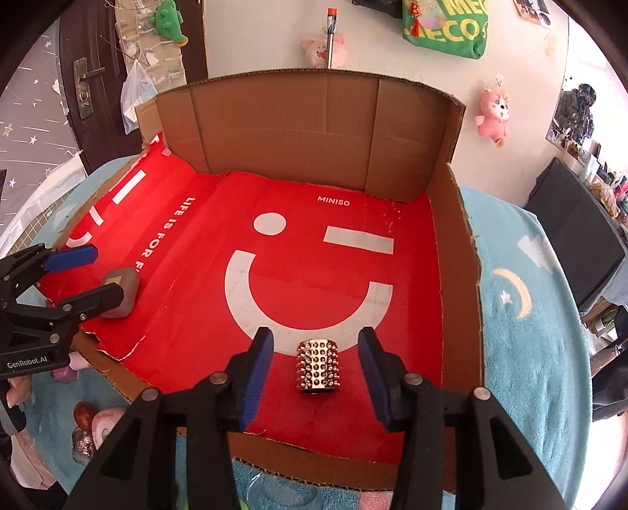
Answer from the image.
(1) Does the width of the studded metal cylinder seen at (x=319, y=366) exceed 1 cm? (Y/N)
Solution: Y
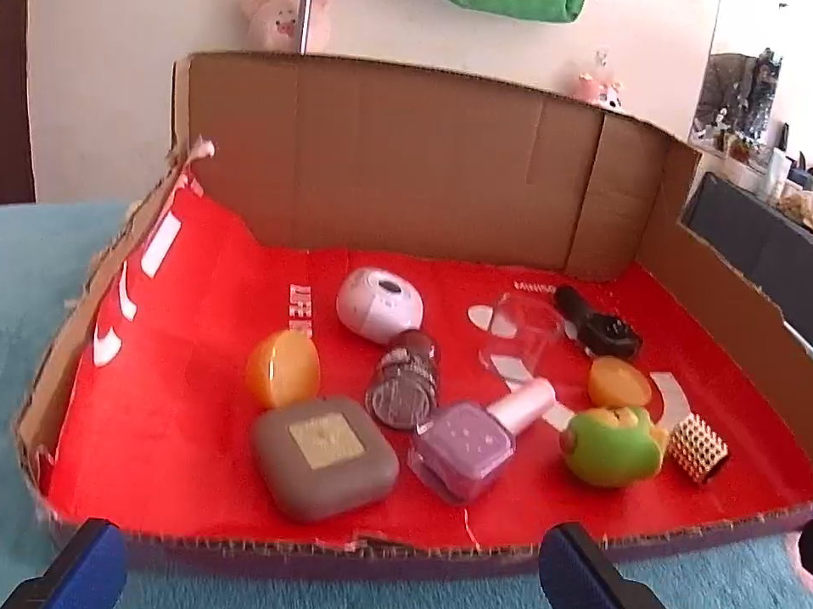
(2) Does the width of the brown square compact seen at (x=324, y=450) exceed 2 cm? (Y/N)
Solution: Y
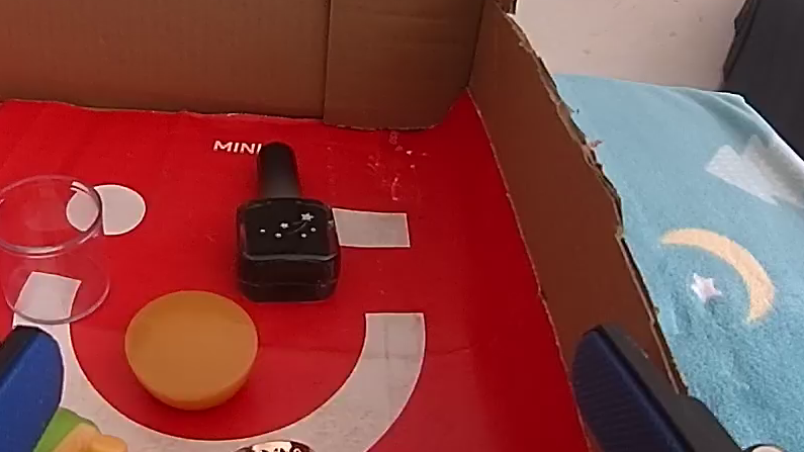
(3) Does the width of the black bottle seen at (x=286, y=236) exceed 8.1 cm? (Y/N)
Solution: N
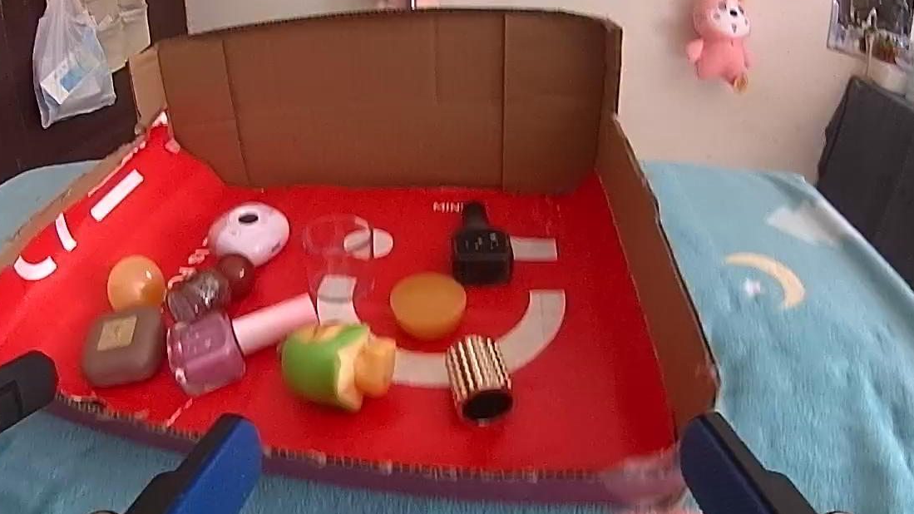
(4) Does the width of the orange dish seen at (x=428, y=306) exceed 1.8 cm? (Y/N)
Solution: Y
